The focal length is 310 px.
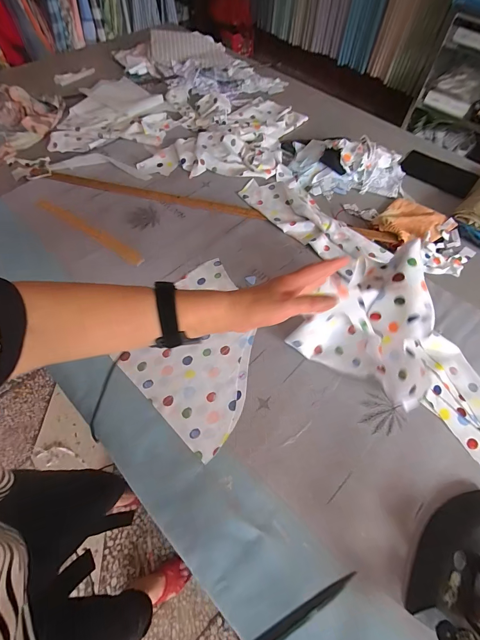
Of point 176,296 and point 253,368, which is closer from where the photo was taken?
point 176,296

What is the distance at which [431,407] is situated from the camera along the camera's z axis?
54.0cm

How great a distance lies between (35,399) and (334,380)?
1364mm

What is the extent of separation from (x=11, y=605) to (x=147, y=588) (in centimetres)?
98.5

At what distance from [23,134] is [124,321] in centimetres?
100.0

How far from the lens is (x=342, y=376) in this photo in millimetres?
566

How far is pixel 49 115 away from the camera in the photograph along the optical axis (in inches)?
39.83

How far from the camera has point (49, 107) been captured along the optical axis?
1.027 metres

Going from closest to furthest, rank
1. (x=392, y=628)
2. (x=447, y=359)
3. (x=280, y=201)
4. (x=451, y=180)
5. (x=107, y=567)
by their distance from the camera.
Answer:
(x=392, y=628), (x=447, y=359), (x=280, y=201), (x=451, y=180), (x=107, y=567)

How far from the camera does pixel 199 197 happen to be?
0.822 m

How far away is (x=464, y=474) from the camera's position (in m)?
0.494

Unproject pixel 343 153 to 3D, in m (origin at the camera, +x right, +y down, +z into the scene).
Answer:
(0.283, -0.455, 0.853)

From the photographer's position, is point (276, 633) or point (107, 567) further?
point (107, 567)

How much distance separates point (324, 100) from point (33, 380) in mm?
1722

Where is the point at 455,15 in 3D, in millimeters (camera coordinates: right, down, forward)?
(1247, -1760, 1805)

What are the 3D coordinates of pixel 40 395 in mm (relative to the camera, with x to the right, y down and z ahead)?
(-882, 337, 1382)

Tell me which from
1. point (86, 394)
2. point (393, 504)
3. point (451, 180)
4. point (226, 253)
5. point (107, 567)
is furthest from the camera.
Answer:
point (107, 567)

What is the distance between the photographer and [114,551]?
1101mm

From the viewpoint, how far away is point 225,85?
1172mm

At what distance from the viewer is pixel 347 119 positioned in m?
1.233

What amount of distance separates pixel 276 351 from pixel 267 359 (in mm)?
24

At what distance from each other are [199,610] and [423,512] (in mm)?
986

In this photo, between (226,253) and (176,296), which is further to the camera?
(226,253)
